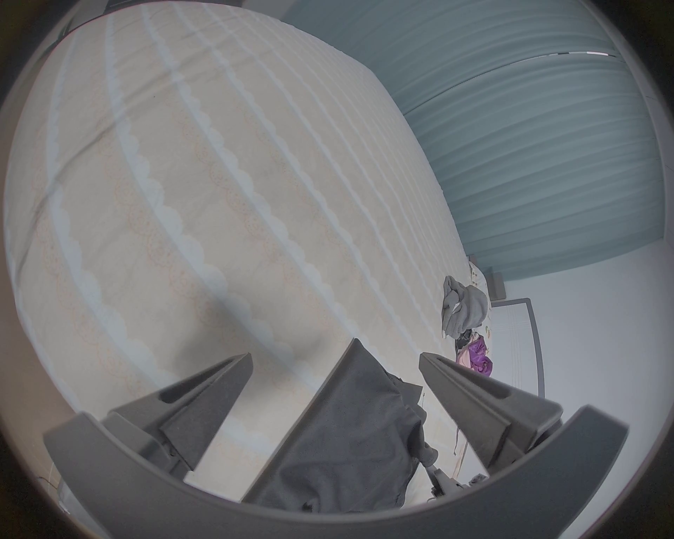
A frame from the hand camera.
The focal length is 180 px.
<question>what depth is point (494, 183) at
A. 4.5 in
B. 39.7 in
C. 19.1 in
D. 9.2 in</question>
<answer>B</answer>
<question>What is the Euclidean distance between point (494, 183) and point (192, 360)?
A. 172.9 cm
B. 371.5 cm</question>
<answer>A</answer>
